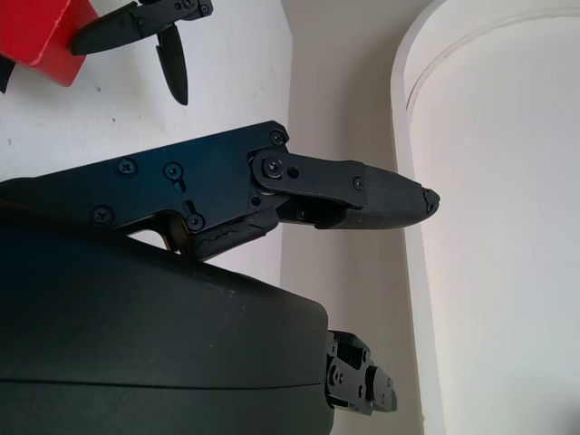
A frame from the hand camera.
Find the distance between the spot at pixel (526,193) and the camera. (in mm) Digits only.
602
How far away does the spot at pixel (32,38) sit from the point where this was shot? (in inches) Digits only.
7.4
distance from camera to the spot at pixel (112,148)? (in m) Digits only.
0.289
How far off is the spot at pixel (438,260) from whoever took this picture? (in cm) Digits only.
61.1
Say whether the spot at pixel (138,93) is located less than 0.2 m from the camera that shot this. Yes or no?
No.
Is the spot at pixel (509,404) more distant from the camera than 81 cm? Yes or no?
No.
